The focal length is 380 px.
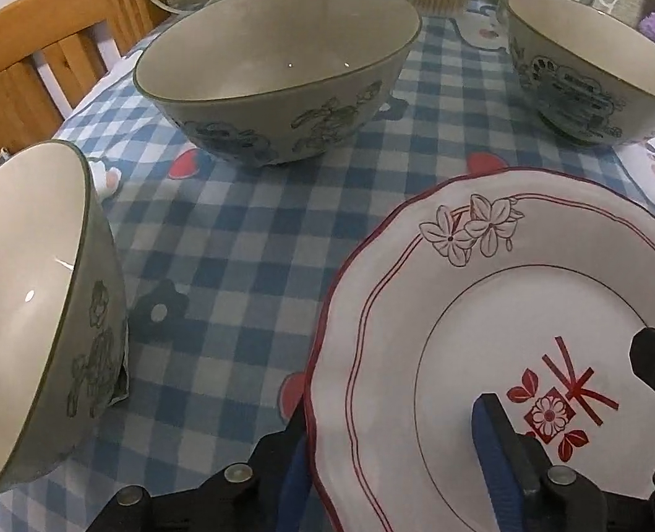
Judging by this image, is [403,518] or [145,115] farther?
[145,115]

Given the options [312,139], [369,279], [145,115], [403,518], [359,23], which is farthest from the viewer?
[145,115]

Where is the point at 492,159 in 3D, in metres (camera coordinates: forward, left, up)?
(0.181, -0.084, 0.058)

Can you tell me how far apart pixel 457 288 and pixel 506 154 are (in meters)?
0.098

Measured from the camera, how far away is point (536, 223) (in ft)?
0.433

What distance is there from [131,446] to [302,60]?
0.198 meters

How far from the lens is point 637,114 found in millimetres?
124

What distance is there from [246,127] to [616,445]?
0.587 feet

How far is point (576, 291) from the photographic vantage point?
0.130 m

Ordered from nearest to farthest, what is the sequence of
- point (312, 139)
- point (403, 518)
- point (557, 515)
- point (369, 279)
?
point (557, 515) → point (403, 518) → point (369, 279) → point (312, 139)

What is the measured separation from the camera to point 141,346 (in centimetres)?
14.6

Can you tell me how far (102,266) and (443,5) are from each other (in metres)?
0.324

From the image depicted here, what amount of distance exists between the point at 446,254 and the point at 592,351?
7.2 cm

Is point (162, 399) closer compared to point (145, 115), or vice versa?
point (162, 399)

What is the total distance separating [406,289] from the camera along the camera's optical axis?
0.397 feet

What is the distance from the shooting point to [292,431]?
95 mm

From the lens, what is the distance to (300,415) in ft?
0.332

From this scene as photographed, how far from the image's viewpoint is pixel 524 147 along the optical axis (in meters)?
0.185

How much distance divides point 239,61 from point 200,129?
7.7 cm

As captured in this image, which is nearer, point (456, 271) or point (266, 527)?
point (266, 527)

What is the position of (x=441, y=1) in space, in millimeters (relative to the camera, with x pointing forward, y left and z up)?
(262, -85, 234)

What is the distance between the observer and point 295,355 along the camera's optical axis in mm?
138

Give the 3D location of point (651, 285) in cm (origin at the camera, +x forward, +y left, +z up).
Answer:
(11.6, -13.4, -0.5)
